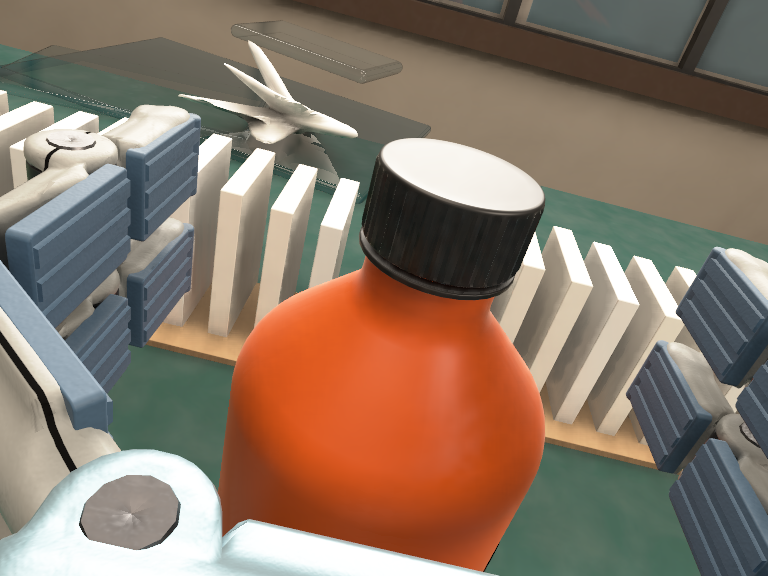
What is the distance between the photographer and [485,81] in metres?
1.829

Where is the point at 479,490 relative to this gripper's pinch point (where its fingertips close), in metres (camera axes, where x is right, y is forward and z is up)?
(0.011, -0.001, -0.055)

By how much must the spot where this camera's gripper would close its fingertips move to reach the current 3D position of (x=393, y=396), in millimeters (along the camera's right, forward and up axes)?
(-10, -4, -32)

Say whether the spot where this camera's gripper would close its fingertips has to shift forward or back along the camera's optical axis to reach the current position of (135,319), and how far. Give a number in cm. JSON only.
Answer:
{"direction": "back", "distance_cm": 1.8}

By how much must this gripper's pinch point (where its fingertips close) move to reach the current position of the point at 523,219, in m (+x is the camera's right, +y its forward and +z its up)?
(0.019, -0.015, 0.010)

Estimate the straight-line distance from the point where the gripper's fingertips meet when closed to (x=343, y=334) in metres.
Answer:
0.029

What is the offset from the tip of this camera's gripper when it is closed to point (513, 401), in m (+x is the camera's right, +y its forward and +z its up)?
(0.022, 0.012, -0.036)

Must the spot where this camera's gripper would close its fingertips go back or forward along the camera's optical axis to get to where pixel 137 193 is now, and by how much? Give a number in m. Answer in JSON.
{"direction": "back", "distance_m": 0.034}

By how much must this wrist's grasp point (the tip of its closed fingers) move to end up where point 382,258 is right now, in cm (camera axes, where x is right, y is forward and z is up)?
(-1.3, -0.4, 0.2)

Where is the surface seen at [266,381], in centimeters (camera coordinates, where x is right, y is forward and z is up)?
(-3.1, 15.6, -2.4)

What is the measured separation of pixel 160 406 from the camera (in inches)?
16.14

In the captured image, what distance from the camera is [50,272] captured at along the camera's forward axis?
0.088m

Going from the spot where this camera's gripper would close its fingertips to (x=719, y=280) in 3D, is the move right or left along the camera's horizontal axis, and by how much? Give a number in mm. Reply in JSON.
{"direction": "right", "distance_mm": 62}

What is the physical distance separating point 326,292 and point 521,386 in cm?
6.1

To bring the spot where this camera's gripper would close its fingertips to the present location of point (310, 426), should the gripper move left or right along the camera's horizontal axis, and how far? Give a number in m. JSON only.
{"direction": "left", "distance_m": 0.030}

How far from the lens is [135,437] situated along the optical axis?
0.384 meters

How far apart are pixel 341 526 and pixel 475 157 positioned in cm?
9.8

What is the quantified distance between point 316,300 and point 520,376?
0.202 ft

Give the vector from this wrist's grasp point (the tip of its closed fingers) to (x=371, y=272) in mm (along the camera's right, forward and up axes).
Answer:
(-16, 2, -1)

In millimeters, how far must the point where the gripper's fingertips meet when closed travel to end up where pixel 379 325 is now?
20
